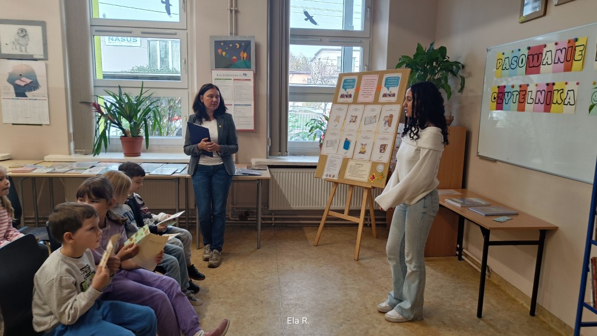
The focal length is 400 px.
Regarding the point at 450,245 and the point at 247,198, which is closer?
the point at 450,245

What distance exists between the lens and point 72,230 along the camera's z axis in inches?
59.8

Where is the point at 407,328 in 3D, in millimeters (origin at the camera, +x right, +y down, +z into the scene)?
(682, 1003, 2482)

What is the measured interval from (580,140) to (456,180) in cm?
137

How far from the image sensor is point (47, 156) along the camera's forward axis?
4.05m

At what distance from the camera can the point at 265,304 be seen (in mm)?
2725

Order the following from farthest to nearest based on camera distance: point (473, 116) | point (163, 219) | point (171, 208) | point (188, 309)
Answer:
1. point (171, 208)
2. point (473, 116)
3. point (163, 219)
4. point (188, 309)

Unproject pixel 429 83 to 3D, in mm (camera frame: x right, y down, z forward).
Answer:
(806, -522, 2438)

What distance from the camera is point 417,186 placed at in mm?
2346

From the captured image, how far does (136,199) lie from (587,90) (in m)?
2.82

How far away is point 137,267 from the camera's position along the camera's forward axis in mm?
2057

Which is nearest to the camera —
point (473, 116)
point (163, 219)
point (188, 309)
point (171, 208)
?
point (188, 309)

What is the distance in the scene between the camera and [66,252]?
1543 millimetres

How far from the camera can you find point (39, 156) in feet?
13.6

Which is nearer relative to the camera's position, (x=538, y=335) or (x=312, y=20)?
(x=538, y=335)

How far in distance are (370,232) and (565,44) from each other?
101 inches

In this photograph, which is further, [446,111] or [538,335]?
[446,111]

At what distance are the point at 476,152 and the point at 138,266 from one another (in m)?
2.87

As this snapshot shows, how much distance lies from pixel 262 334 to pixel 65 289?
4.00 ft

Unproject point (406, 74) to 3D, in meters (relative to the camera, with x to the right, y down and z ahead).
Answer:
(0.93, -0.80, 3.41)

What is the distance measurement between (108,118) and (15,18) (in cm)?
130

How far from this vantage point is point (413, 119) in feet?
8.02

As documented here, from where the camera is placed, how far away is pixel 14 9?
3896 millimetres
